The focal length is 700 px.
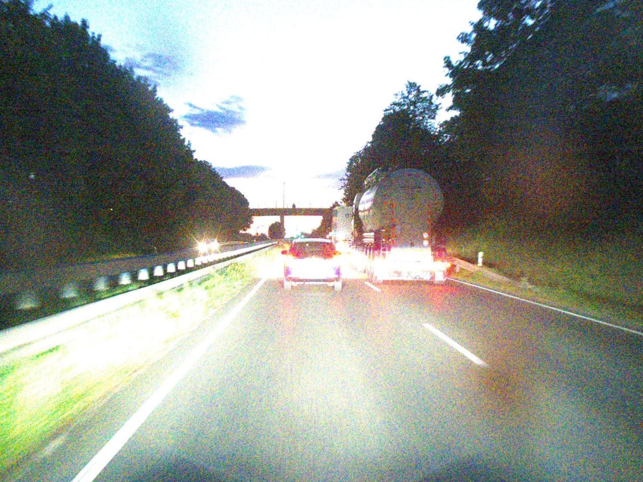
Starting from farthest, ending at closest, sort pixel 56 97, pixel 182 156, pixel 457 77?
pixel 182 156 → pixel 56 97 → pixel 457 77

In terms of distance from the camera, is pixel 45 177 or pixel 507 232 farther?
pixel 45 177

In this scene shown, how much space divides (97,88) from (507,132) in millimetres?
32999

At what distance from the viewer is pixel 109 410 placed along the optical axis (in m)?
6.12

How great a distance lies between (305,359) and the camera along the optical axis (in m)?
8.78

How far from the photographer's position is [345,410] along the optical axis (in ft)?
20.2

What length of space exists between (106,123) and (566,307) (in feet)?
139

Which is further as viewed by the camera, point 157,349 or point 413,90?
point 413,90

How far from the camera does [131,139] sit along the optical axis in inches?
2347

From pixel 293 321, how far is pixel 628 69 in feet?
61.6

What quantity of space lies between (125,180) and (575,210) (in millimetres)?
41423

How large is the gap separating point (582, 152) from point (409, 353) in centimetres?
1879

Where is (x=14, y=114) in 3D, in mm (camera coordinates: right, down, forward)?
(-15077, -5886, 34084)

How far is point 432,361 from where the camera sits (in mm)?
8623

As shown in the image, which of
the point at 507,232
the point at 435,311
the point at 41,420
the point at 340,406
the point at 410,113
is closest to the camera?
the point at 41,420

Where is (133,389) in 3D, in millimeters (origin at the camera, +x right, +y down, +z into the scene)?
(-1877, 1412, 6973)

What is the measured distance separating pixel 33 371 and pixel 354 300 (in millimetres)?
11921

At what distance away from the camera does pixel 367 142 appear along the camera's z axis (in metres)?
77.6

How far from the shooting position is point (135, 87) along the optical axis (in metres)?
57.3

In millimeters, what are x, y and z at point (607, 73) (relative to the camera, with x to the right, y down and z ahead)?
(10601, -5923, 25767)

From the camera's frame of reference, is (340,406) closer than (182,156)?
Yes

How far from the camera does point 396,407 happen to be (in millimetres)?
6362

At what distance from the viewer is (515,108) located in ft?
87.0
